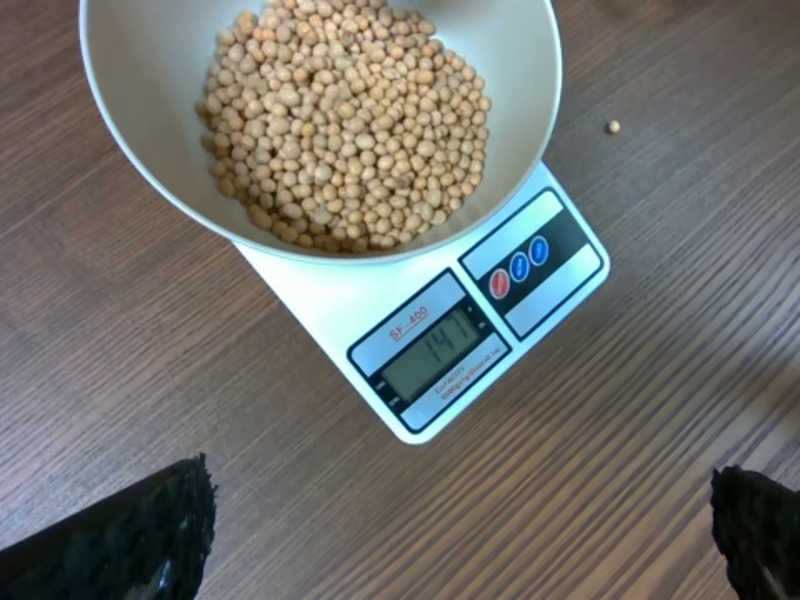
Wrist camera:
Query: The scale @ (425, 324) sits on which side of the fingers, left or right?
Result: Left.
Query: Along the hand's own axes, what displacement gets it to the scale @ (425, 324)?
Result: Left by 2.5 centimeters, then down by 5.8 centimeters, then forward by 16.8 centimeters.
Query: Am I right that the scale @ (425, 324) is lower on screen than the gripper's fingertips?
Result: No.
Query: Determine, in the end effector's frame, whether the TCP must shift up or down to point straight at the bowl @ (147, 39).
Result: Up.
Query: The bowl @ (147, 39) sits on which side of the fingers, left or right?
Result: Left.
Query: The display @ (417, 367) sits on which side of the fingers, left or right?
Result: Left.
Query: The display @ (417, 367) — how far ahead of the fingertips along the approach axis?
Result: 15.8 centimeters.
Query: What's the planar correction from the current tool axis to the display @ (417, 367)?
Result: Left by 2.9 centimeters, then down by 7.6 centimeters.
